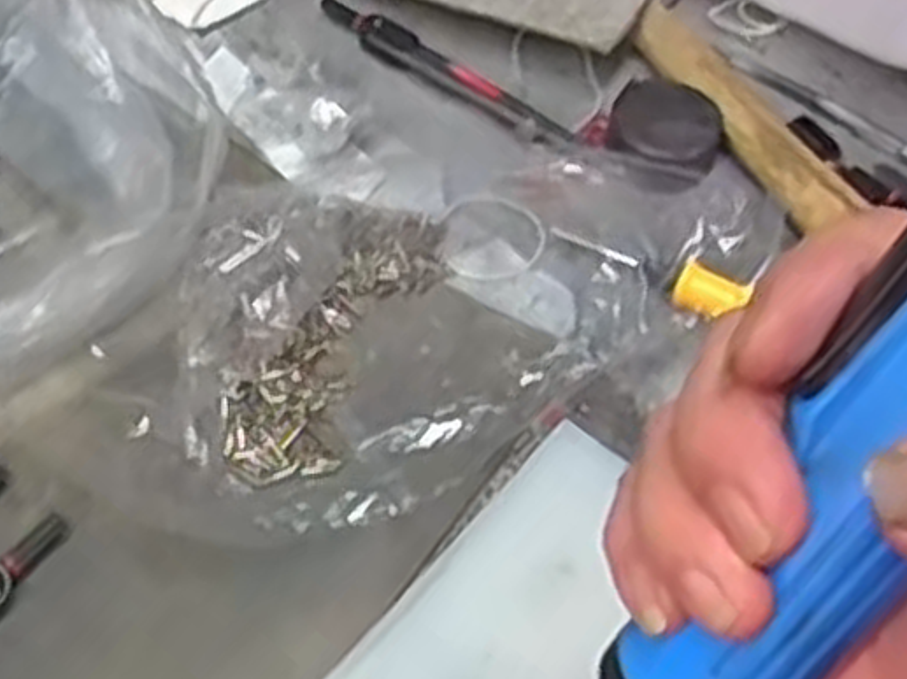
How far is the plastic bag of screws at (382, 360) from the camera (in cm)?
41.9
